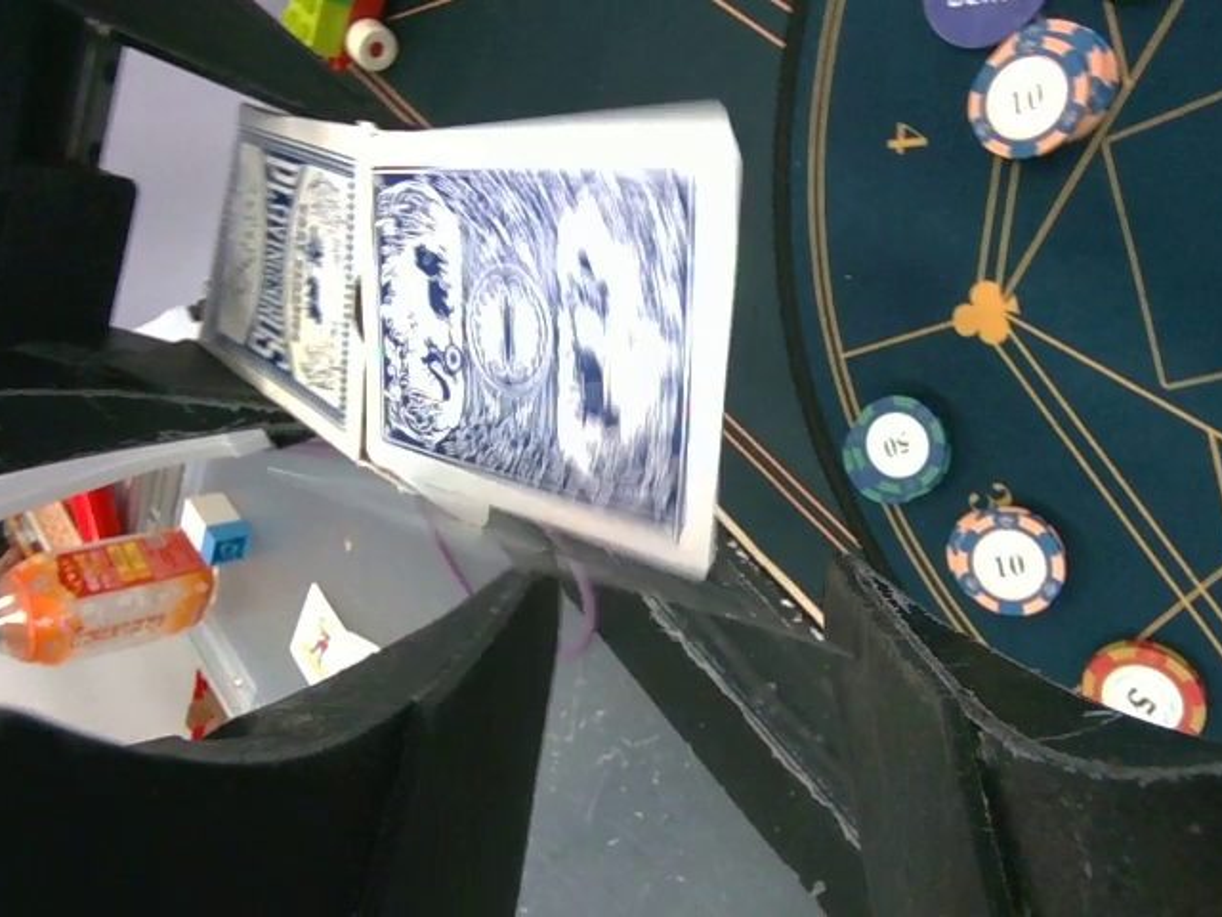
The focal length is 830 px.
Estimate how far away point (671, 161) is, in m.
0.11
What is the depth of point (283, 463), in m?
0.68
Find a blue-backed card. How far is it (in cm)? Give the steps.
Location: (547, 281)
Opposite edges: (529, 517), (559, 119)
Size in the image = √((559 − 529)² + (517 − 119)²) = 399 px
Real size ≈ 6.3 cm
Depth = focal length × real size / size in the image = 830 × 6.3 / 399 = 13.1 cm
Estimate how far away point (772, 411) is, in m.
0.39
